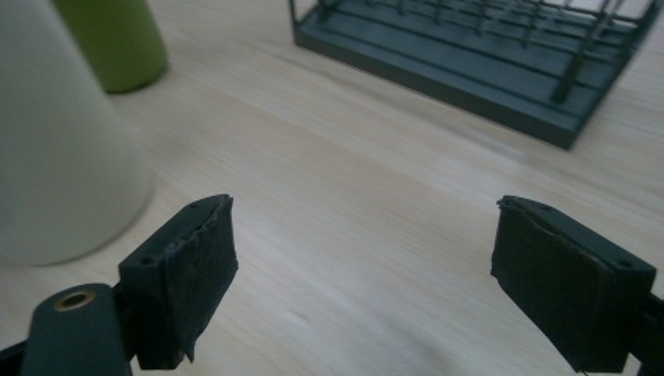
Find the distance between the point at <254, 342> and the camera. 13.6 centimetres
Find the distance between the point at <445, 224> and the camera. 16.9 centimetres
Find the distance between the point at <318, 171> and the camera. 19.7 centimetres
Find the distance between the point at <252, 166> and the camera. 20.2 centimetres
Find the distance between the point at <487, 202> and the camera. 17.7 centimetres
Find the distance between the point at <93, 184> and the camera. 15.6 centimetres
